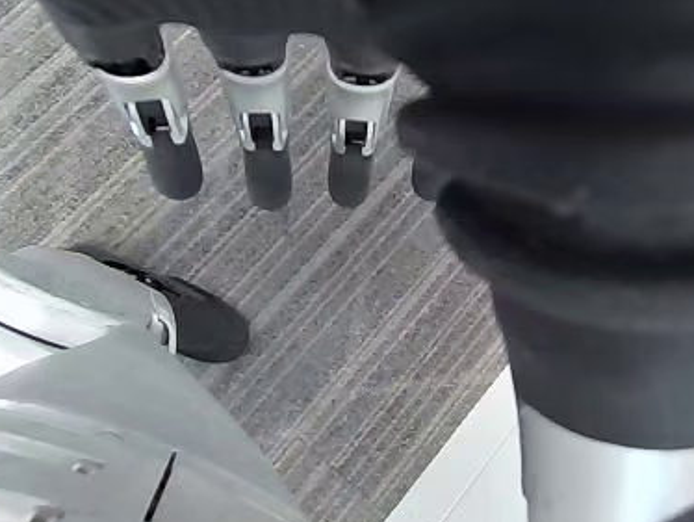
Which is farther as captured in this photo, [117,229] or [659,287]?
[117,229]

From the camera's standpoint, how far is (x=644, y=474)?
81mm

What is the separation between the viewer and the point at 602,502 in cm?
8.8

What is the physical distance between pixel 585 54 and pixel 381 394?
1.945 ft

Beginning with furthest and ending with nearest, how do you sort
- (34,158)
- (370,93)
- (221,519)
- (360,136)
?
(34,158)
(360,136)
(370,93)
(221,519)

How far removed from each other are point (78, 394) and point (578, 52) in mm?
119

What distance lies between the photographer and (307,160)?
1.984 ft

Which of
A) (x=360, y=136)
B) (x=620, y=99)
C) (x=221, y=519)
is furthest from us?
(x=360, y=136)

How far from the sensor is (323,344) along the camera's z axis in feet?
2.000

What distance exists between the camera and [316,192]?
0.607 m

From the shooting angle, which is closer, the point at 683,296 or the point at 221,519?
the point at 683,296

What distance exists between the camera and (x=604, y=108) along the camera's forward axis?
61mm

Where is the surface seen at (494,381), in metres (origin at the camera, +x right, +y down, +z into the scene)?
(0.180, 0.146, 0.661)

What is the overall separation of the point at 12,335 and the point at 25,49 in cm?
40.6

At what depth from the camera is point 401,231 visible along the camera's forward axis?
2.070 ft

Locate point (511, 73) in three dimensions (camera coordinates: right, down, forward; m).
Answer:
(0.019, -0.021, 0.062)

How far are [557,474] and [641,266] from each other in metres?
0.042

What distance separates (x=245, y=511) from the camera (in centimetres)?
10.6

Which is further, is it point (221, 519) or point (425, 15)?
point (221, 519)

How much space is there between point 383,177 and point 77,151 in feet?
0.982

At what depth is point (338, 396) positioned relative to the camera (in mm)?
613

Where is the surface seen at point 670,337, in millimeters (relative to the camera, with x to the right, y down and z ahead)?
(41, 10, 68)

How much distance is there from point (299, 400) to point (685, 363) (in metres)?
0.558
